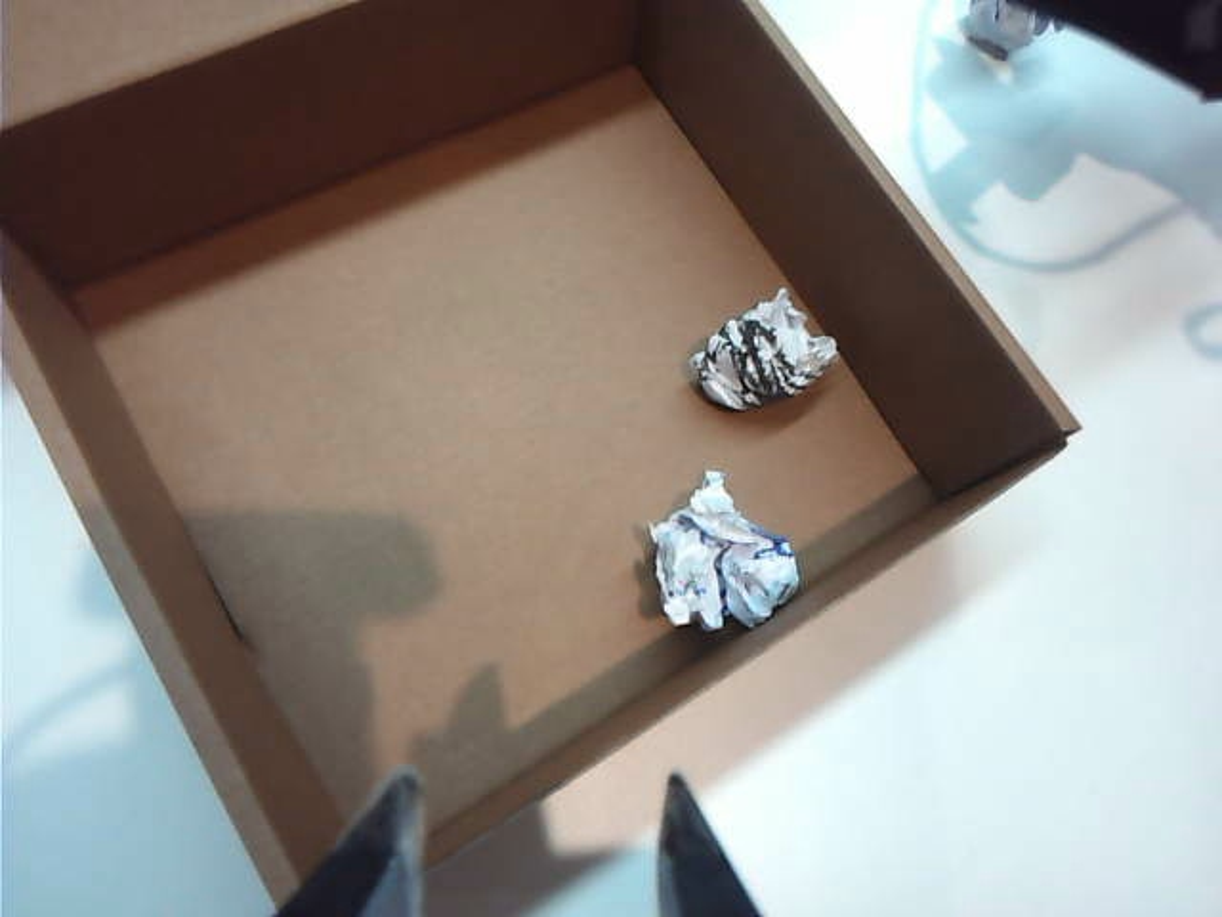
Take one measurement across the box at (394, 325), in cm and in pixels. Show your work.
Physical size ≈ 20.7 cm
Edges: (85, 520), (803, 69)
Size in pixels = √((803 − 85)² + (520 − 69)²) = 848 px
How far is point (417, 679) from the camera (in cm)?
23.4
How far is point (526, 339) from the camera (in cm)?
26.8
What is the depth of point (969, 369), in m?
0.233
